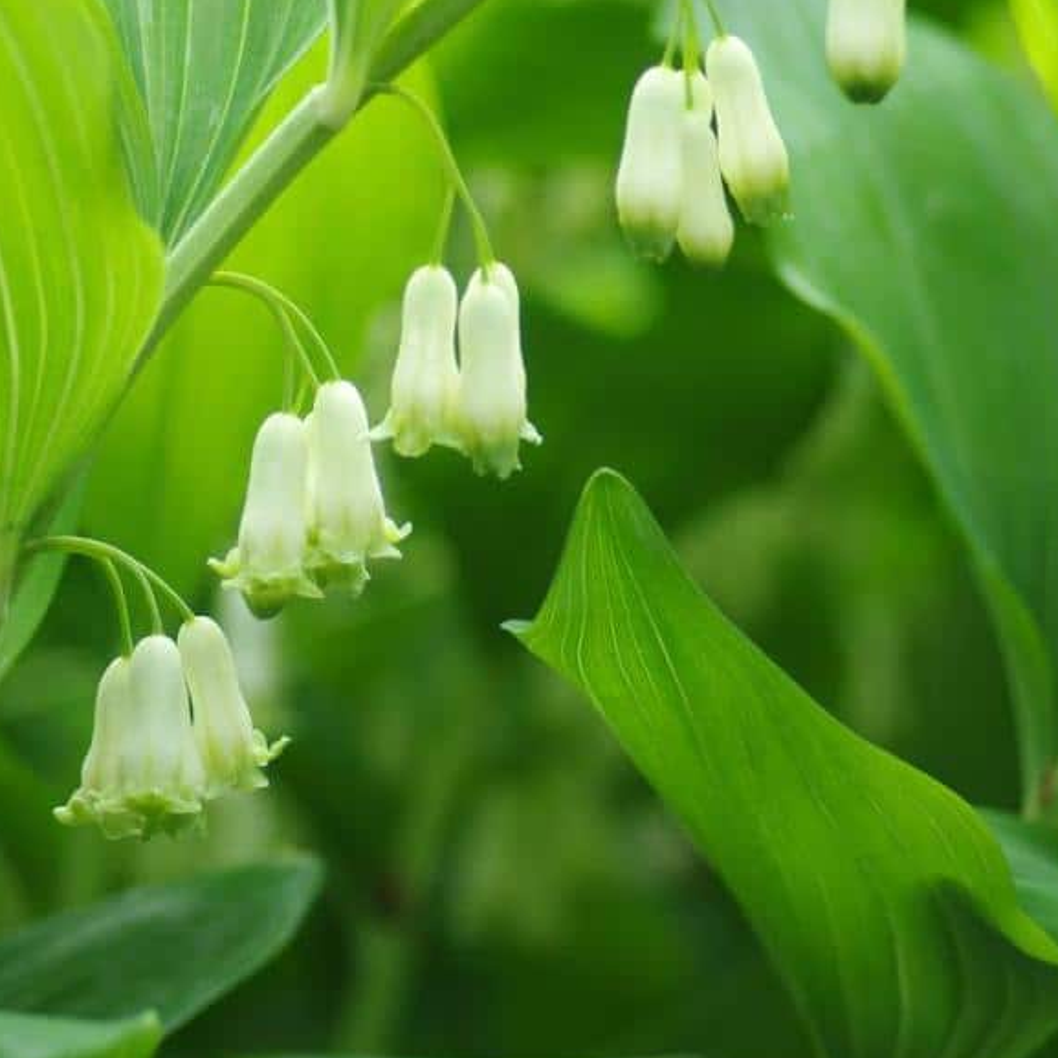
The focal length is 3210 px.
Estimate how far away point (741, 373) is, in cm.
42.3
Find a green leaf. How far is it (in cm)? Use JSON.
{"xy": [972, 314], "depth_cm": 35.7}
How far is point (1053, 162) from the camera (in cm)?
37.7
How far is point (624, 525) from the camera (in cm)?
26.9
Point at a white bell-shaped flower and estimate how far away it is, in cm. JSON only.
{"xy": [345, 492], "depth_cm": 27.4}
